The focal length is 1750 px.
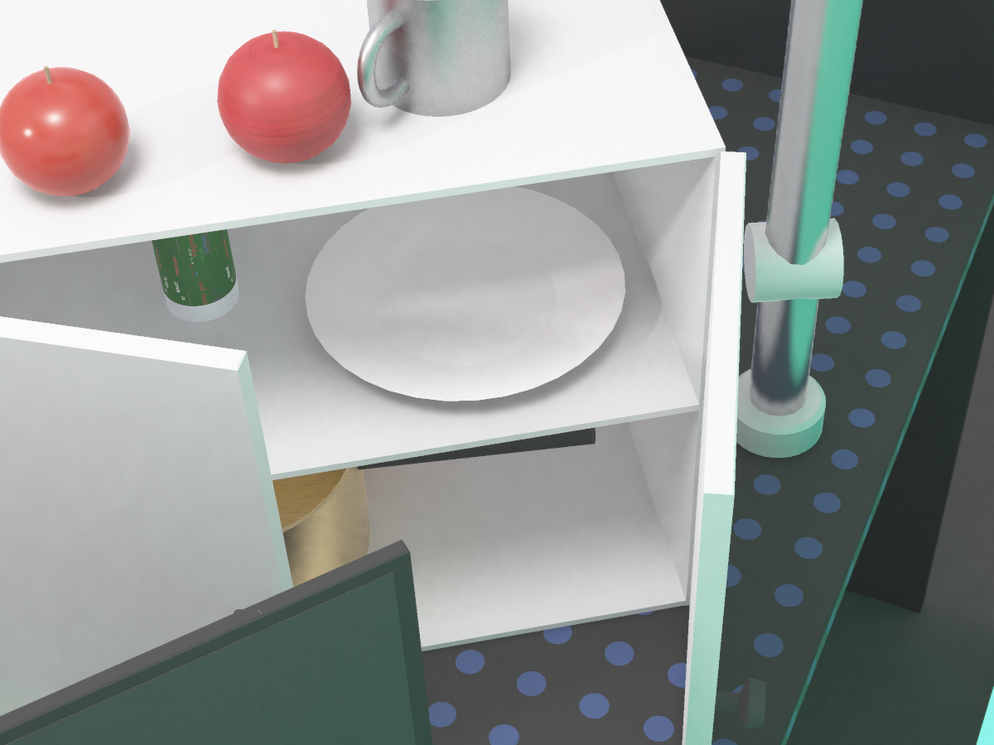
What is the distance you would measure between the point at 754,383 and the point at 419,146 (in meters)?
0.461

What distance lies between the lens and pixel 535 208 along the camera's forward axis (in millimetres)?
1240

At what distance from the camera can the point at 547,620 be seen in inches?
49.77

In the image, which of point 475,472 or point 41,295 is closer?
point 41,295

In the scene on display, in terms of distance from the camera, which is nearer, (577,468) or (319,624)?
(319,624)

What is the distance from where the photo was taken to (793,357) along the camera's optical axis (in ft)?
4.306

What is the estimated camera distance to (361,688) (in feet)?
2.617

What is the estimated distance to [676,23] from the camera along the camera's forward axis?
1.728m

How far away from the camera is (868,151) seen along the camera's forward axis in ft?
5.364

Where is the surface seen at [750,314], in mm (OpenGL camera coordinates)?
(216, 49, -1488)

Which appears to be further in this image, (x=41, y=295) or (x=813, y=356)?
(x=813, y=356)

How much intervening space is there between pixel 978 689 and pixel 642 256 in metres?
1.101

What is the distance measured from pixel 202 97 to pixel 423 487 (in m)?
0.431

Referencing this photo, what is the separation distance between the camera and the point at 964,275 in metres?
1.534

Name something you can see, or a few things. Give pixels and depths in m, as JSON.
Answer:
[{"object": "plate", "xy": [465, 294], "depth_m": 1.197}]

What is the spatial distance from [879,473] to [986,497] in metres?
1.016

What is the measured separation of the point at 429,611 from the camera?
1274 millimetres

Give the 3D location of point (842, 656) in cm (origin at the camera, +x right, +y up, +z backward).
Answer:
(42.2, -34.8, -214.2)
